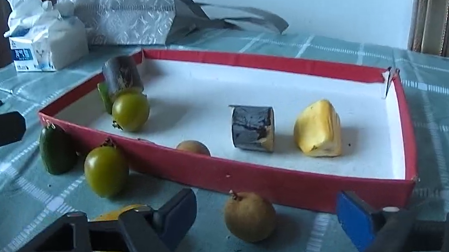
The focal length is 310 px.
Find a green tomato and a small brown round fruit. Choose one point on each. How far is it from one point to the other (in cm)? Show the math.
Green tomato: at (105, 166), depth ≈ 18.7 cm
Small brown round fruit: at (251, 217), depth ≈ 16.3 cm
Gap across the image ≈ 10.2 cm
Depth gap = 18.7 − 16.3 = 2.4 cm
Straight-line distance = √(gap across the image² + depth gap²) = √(10.2² + 2.4²) = 10.5 cm
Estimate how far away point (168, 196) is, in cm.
20.5
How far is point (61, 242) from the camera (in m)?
0.071
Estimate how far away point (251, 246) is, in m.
0.170
